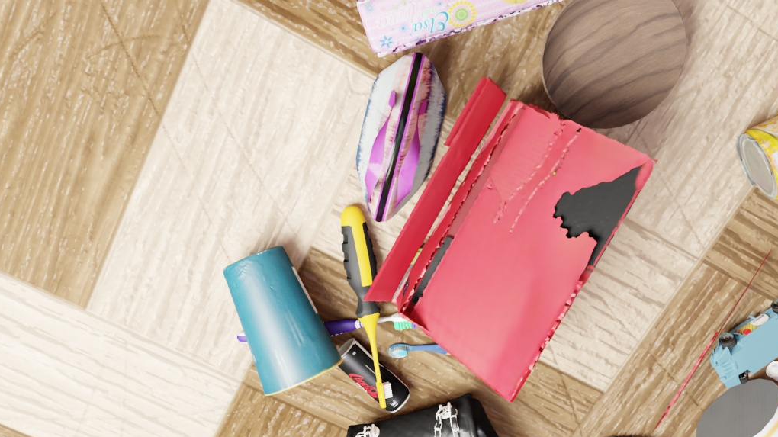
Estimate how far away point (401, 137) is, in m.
0.512
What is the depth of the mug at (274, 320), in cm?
64.2
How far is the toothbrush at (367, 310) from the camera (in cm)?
65.9
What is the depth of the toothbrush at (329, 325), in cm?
68.6
